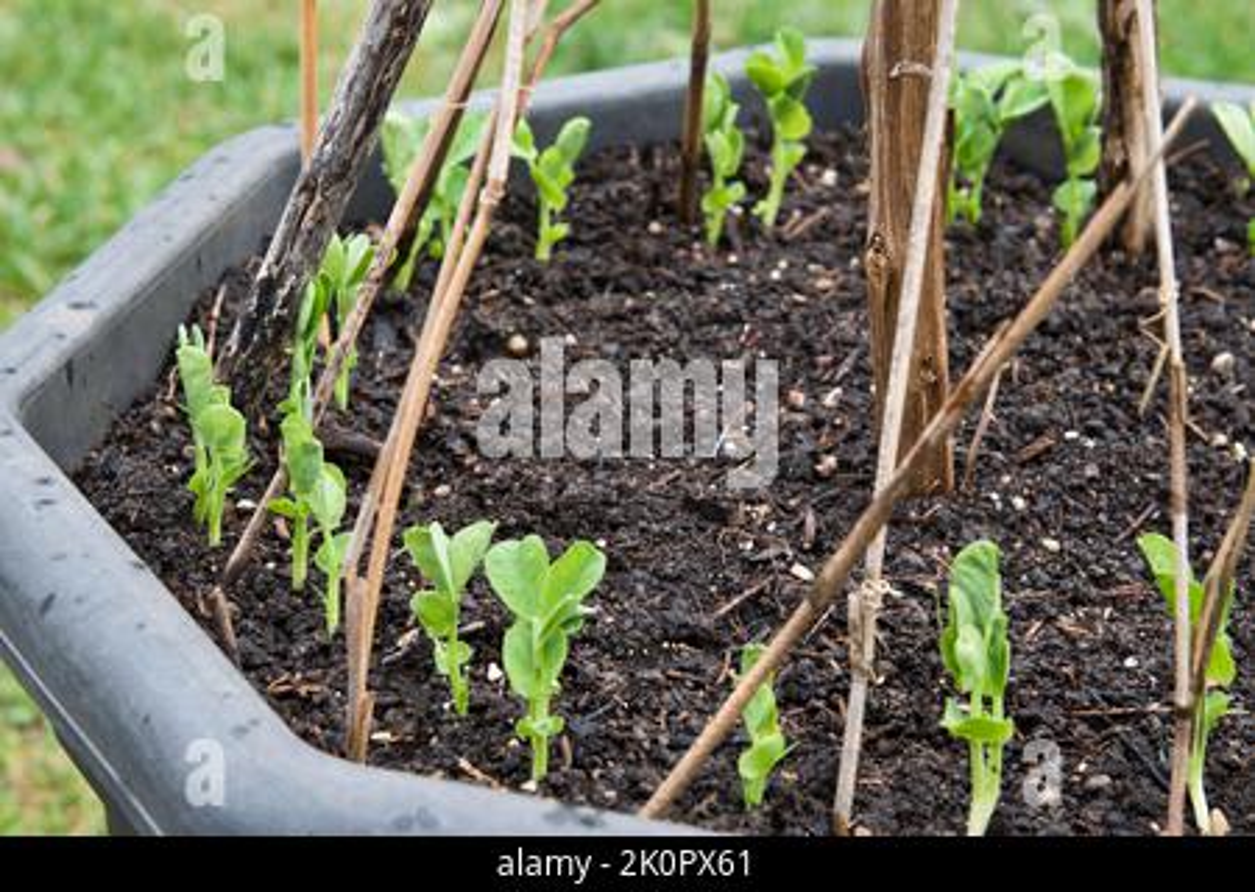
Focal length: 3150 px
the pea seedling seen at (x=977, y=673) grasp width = 2cm
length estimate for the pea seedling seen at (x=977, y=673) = 8cm
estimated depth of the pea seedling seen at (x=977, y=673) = 89cm
